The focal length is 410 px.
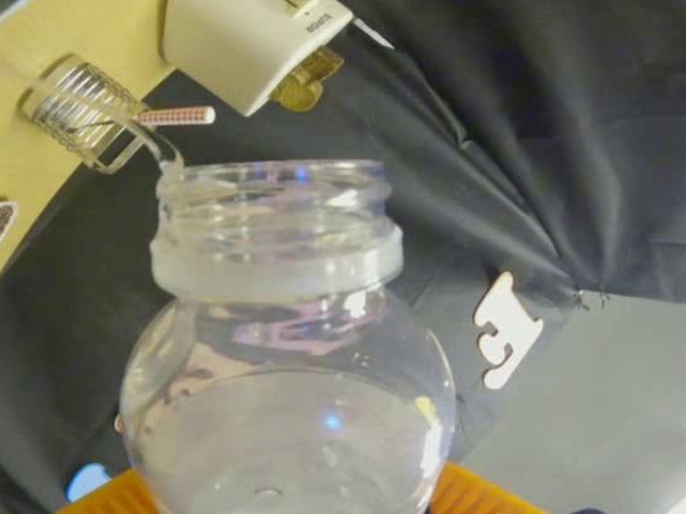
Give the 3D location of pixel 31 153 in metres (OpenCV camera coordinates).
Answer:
(-0.314, -0.131, 0.316)

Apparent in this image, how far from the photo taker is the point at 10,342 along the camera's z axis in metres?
0.536

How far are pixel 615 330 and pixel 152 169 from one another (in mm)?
1508

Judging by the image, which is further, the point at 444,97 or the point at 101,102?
the point at 444,97

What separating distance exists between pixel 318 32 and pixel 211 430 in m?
0.378

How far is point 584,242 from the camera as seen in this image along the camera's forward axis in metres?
1.097

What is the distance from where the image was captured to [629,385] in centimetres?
114.4

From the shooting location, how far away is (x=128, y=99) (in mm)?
288

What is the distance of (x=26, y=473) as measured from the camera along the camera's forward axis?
1.740ft

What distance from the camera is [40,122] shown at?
25.7 cm

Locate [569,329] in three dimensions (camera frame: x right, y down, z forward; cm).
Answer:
(80.7, 27.7, 125.9)

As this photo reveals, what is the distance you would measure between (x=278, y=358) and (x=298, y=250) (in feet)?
0.071

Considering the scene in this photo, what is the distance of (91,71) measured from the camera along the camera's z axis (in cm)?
26.0

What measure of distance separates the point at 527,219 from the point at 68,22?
46.38 inches

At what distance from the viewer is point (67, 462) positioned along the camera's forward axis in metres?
0.586

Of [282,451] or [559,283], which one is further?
[559,283]

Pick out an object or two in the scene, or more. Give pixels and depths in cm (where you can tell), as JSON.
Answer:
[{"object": "ribbed glass cup", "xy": [81, 112]}, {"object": "bottle", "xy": [287, 402], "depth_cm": 6.5}]

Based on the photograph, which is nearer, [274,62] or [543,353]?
[274,62]
